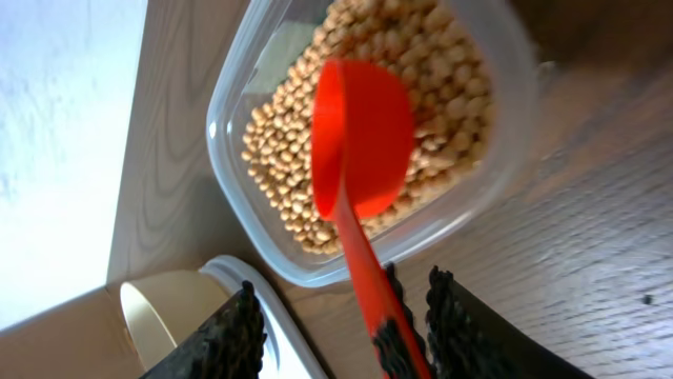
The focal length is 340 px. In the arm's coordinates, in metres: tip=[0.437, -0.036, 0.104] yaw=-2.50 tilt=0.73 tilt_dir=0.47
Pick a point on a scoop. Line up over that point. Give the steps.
Scoop: pixel (363, 120)
Going straight down, the gripper lands at: (418, 250)
Gap right in the picture: about -0.018 m
Gap up in the picture: about 0.049 m
Picture right, in the arm's axes = (cos(yaw), sin(yaw)) = (cos(-2.50), sin(-2.50)) = (-0.801, -0.598)
Picture up, in the arm's axes = (-sin(yaw), cos(yaw)) = (0.598, -0.801)
Move = gap right * picture right + gap up * picture up = -0.018 * (-0.801, -0.598) + 0.049 * (0.598, -0.801) = (0.044, -0.028) m
New position = tip + move = (0.437, -0.036) + (0.044, -0.028) = (0.481, -0.064) m
Length of the move = sqrt(0.044^2 + (-0.028)^2) = 0.052 m
Lined up before the move (within 0.02 m)? 0.052 >= 0.02, so no
